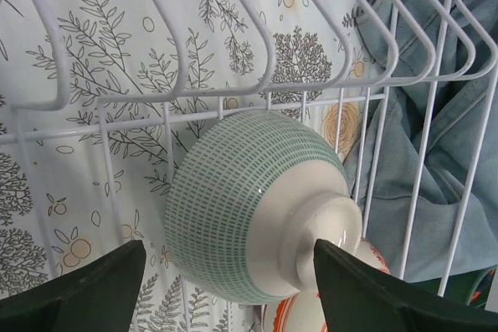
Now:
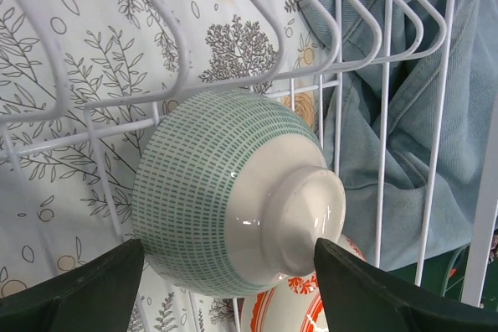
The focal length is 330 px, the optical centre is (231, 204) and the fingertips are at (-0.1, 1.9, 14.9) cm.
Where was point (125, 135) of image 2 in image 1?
[188, 124]
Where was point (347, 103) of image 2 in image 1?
[390, 117]
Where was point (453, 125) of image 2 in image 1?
[493, 148]
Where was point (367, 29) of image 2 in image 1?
[420, 49]
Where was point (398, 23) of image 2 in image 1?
[451, 46]
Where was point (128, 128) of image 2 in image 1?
[192, 118]
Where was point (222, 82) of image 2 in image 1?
[277, 85]
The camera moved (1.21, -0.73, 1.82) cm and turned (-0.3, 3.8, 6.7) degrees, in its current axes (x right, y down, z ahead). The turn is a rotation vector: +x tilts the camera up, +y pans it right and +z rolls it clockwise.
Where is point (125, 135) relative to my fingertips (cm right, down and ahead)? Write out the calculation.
In image 1: (188, 124)
Lens distortion: small
With the camera's turn undone = (188, 124) rotated by (0.3, -3.8, -6.7) degrees = (156, 128)
Disparity in x = 156 - 125 = 31 px
Pixels from centre = 156 - 231 = -75 px
Depth = (focal length * move right - pixels from centre * move ahead) / disparity = (330 * 1.21 - (-75) * 1.82) / 31 = (399.3 - (-136.5)) / 31 = 535.8 / 31 = 17.3 cm
Right of the camera = (x - centre x) * depth / focal length = (125 - 231) * 17.3 / 330 = -5.6 cm
Down from the camera = (y - centre y) * depth / focal length = (135 - 204) * 17.3 / 330 = -3.6 cm
From the fingertips = (right, down, depth) - fingertips = (-5.6, -3.6, 17.3) - (-0.1, 1.9, 14.9) = (-5.5, -5.5, 2.4) cm
Would closing now pinch that exact spot? no
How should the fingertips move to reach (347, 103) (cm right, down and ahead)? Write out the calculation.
In image 1: (390, 117)
Lens distortion: small
With the camera's turn undone = (390, 117) rotated by (0.3, -3.8, -6.7) degrees = (353, 101)
Disparity in x = 353 - 347 = 6 px, too small to triangulate
Estimated depth: about 23.6 cm
Right of the camera = (x - centre x) * depth / focal length = (347 - 231) * 23.6 / 330 = 8.3 cm
Down from the camera = (y - centre y) * depth / focal length = (103 - 204) * 23.6 / 330 = -7.2 cm
From the fingertips = (right, down, depth) - fingertips = (8.3, -7.2, 23.6) - (-0.1, 1.9, 14.9) = (8.4, -9.1, 8.7) cm
Would closing now pinch that exact spot? no
